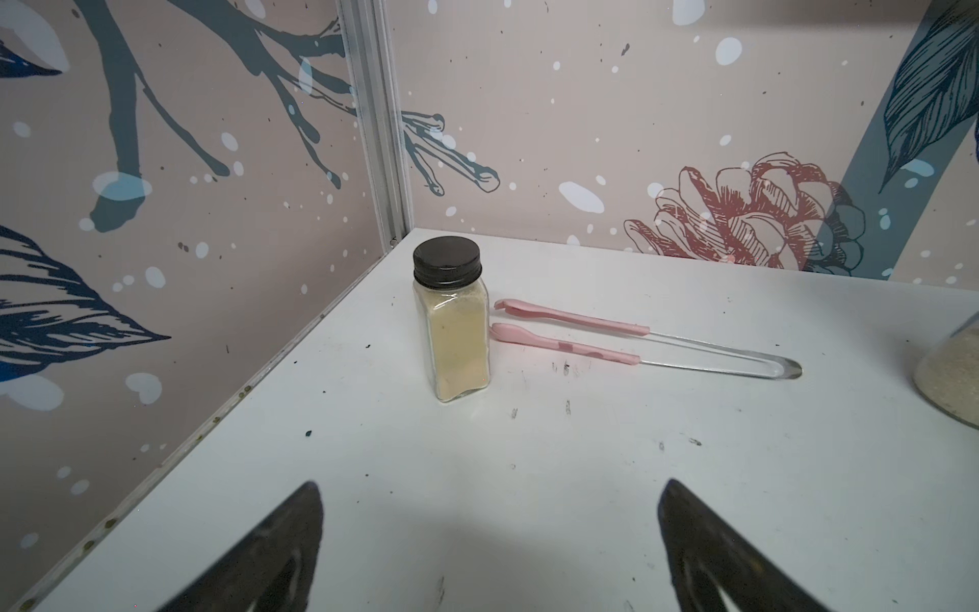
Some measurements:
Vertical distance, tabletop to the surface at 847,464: 0.0 centimetres.
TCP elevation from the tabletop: 10.8 centimetres.
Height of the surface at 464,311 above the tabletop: 7.5 centimetres.
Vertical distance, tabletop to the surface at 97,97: 18.2 centimetres.
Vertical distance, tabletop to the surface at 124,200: 12.7 centimetres.
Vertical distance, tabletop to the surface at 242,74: 18.8 centimetres.
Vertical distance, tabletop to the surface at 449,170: 6.9 centimetres.
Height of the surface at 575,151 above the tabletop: 10.0 centimetres.
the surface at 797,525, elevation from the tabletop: 0.0 centimetres.
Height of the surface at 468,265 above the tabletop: 10.2 centimetres.
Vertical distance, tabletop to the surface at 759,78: 17.5 centimetres.
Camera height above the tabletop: 20.3 centimetres.
